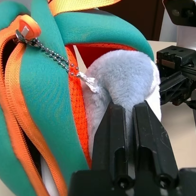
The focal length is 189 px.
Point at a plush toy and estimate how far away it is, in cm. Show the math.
Pixel: (123, 80)
Edges: (84, 106), (159, 95)
Size in pixels = √((159 - 84)² + (106 - 95)²) = 76 px
Actual size ≈ 5.4 cm
Distance = focal length · actual size / size in pixels = 189 · 5.4 / 76 = 13.4 cm
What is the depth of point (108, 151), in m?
0.087
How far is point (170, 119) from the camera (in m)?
0.402
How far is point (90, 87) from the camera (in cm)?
13.0
